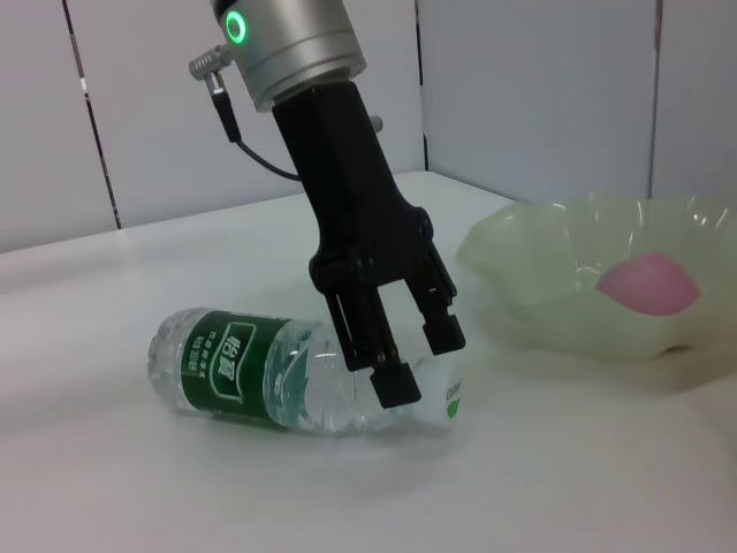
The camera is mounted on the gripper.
**Question:** Is the point at column 485, row 133 set back farther from the camera than the point at column 450, row 326?
**Answer:** Yep

**Question:** Is the point at column 390, row 271 set back farther from the camera than the point at column 310, row 350?
**Answer:** Nope

**Question:** Is the point at column 682, row 328 set back farther from the camera than the point at column 589, row 281?
**Answer:** Nope

**Question:** depth of the point at column 238, row 531
Answer in centimeters.
**Answer:** 32.4

